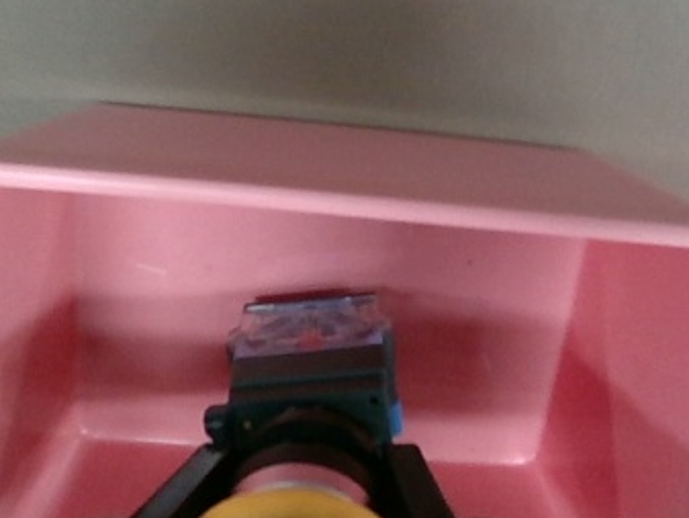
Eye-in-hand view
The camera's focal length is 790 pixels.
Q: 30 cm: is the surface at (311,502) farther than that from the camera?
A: no
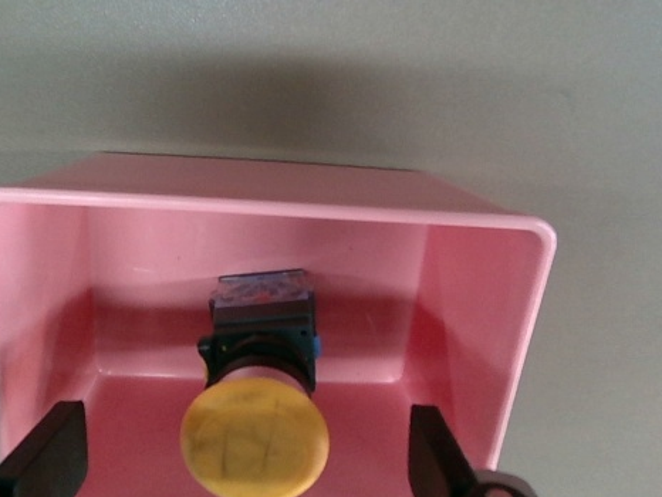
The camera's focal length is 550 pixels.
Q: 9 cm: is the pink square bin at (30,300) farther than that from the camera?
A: yes
